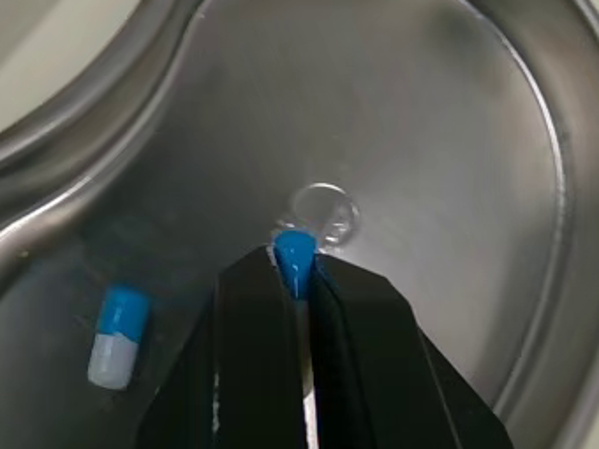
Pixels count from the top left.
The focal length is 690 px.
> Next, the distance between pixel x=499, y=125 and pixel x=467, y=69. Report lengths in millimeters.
16 mm
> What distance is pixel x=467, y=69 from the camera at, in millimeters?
171 mm
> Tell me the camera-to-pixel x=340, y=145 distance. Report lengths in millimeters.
159 mm
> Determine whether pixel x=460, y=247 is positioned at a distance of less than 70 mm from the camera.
No
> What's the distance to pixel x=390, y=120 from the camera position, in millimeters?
164 mm
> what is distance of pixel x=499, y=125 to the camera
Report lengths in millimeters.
170 mm
